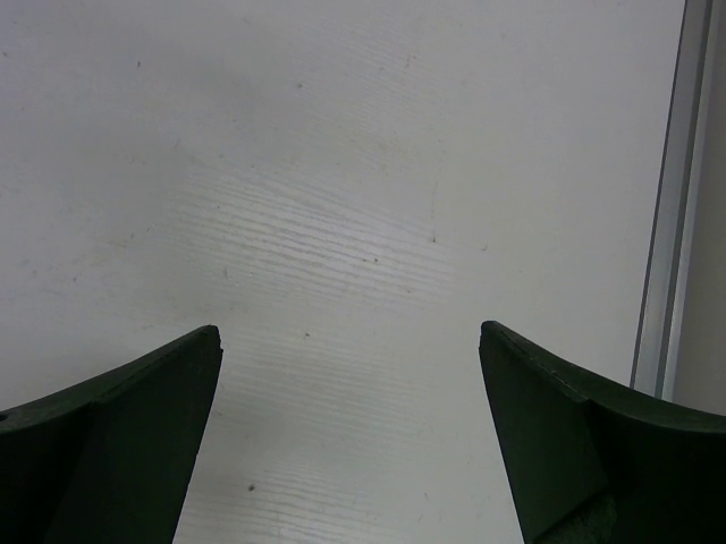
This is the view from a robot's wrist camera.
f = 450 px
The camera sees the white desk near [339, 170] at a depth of 26.8 centimeters.
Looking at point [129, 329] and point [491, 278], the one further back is point [491, 278].
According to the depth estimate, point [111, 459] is 8.6 centimeters from the camera.
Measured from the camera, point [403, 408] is 26.8 centimeters away.
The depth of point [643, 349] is 33.6 centimeters.
